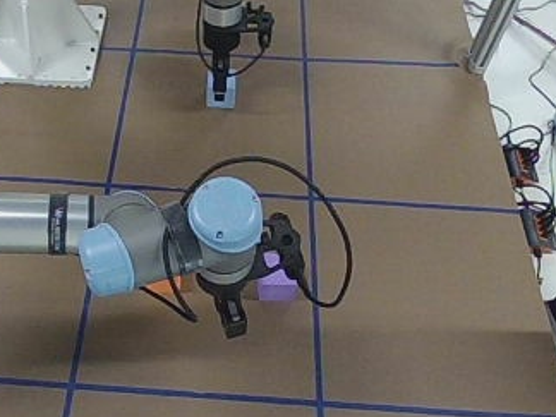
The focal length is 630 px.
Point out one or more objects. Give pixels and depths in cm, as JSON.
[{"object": "small orange circuit board", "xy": [522, 162], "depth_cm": 137.7}]
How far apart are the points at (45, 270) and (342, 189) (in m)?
0.589
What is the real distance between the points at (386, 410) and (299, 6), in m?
1.003
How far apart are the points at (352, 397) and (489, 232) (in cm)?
43.5
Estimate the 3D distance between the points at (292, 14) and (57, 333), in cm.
96.5
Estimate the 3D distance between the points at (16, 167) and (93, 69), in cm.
30.3
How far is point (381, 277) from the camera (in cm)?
113.3
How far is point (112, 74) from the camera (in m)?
1.433
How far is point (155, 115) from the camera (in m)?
1.356
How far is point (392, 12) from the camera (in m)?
1.562
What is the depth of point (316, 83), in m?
1.412
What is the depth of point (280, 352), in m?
1.054
